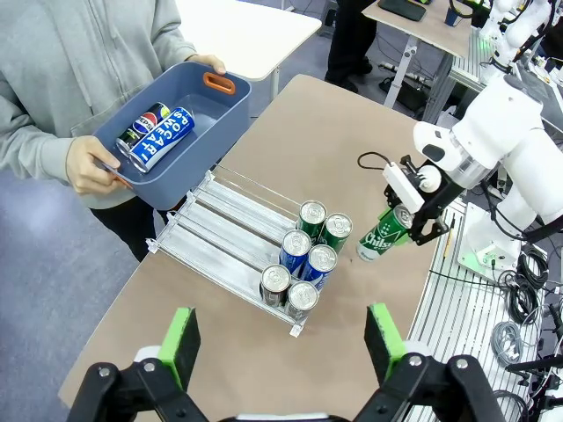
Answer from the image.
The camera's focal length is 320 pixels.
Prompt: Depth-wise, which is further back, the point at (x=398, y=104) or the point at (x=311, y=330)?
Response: the point at (x=398, y=104)

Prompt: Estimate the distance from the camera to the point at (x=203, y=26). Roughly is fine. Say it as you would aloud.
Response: one hundred twenty-one centimetres

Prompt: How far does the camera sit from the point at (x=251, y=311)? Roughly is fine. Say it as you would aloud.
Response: sixty-three centimetres

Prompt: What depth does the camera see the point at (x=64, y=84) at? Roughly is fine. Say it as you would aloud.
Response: forty-three centimetres

